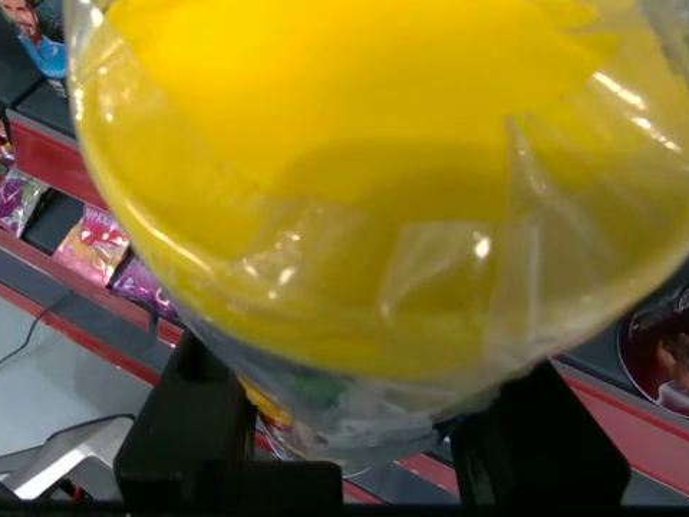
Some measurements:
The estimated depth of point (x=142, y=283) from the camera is 71 cm.
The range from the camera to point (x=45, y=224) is 76 cm.
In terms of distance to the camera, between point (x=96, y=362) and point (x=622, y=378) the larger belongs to point (x=96, y=362).
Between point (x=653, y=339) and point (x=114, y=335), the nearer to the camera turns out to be point (x=653, y=339).
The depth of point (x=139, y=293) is 70 cm.
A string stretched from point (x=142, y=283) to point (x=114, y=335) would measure 46 cm.
